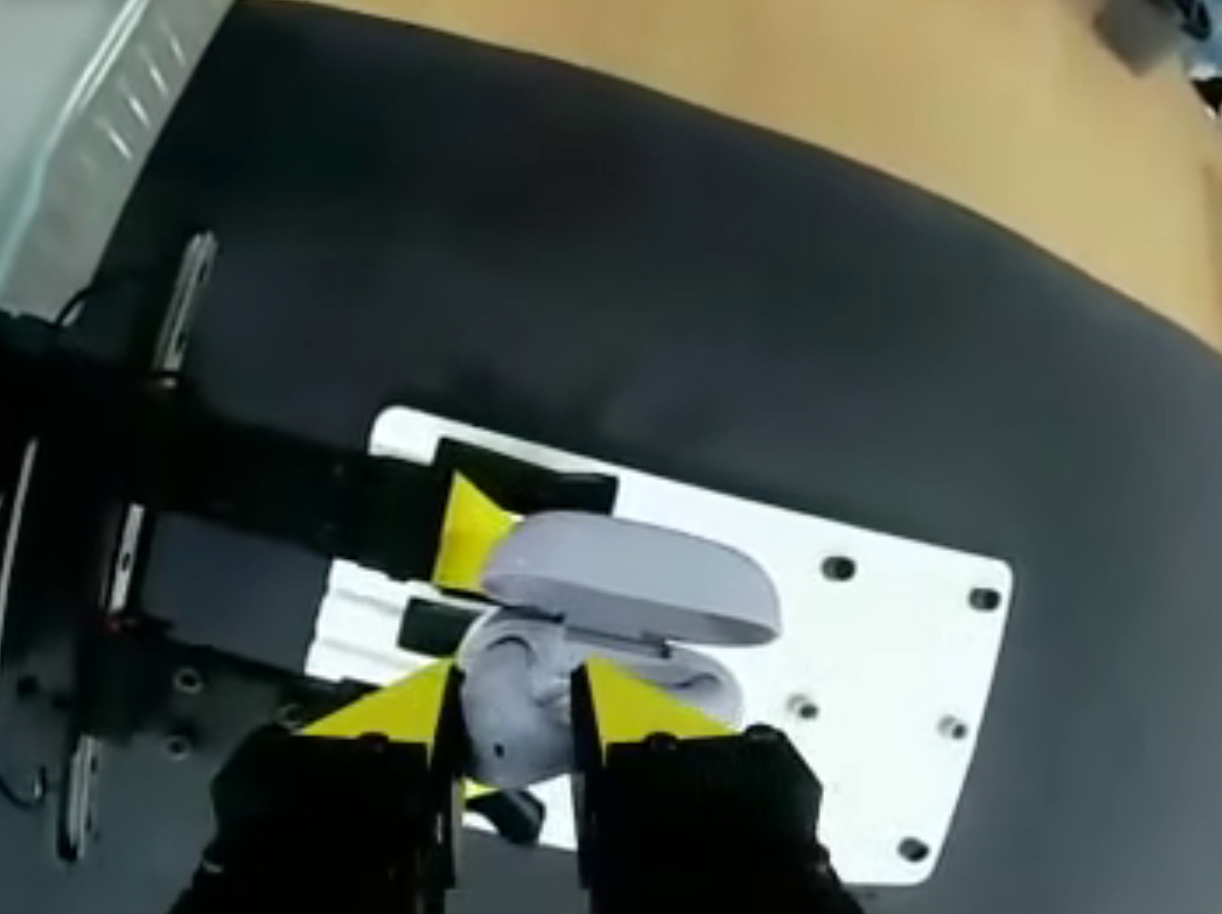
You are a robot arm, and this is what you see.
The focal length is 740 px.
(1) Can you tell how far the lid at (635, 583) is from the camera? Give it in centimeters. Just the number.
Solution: 11
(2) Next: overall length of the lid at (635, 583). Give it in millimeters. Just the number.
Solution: 45
